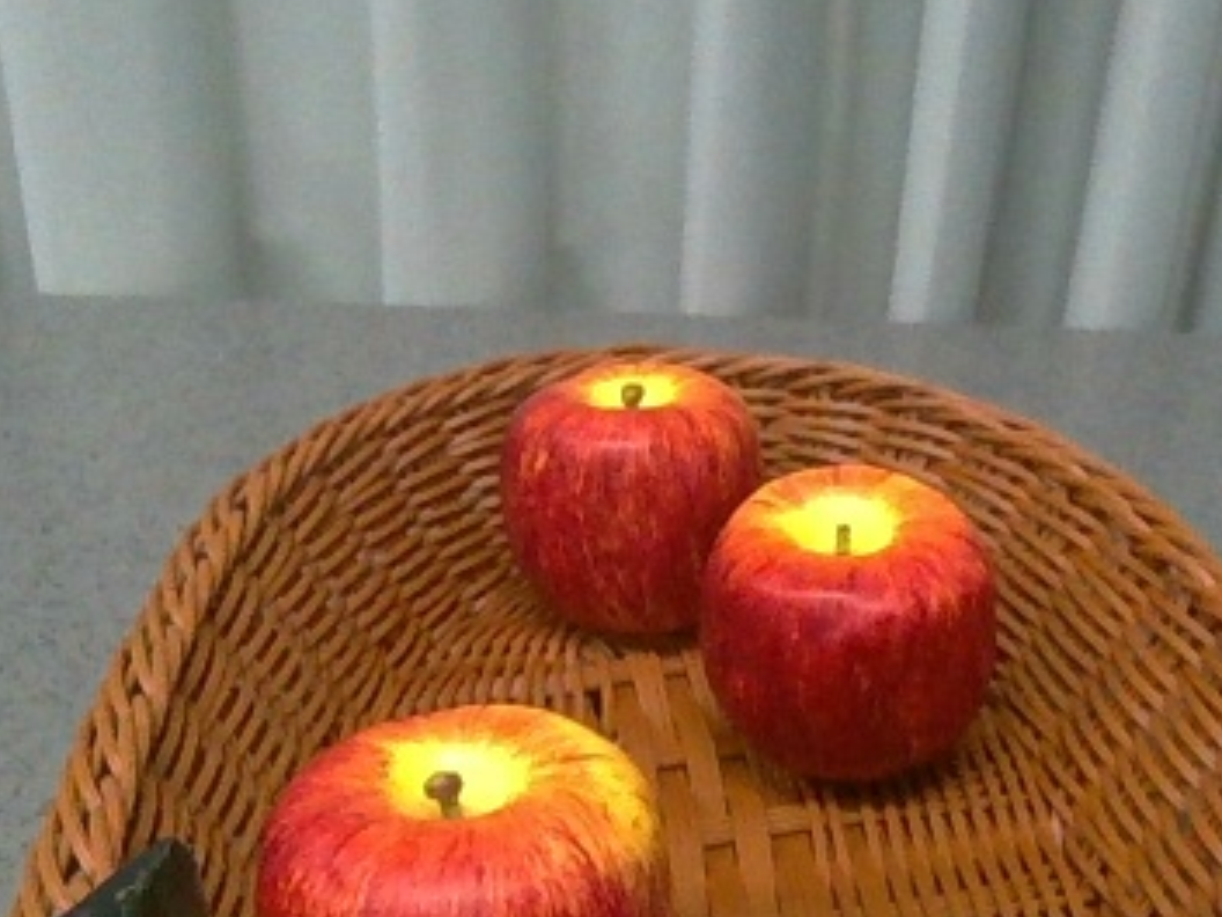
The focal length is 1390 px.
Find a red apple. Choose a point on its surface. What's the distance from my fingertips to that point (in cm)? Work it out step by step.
Where the fingertips would meet: at (754, 854), depth ≈ 10.2 cm
Red apple: at (630, 456), depth ≈ 34.6 cm
Forward = object depth - fingertip depth = 34.6 - 10.2 = 24.4 cm
Right of the fingertips ≈ -1.0 cm
Down from the fingertips ≈ -4.8 cm
Total distance = sqrt(forward^2 + right^2 + down^2) = sqrt(24.4^2 + (-1.0)^2 + (-4.8)^2) = 24.9 cm
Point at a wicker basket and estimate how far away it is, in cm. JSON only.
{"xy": [1109, 908], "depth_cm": 29.4}
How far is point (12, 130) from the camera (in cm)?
62.6
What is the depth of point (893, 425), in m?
0.405
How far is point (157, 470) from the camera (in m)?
0.500
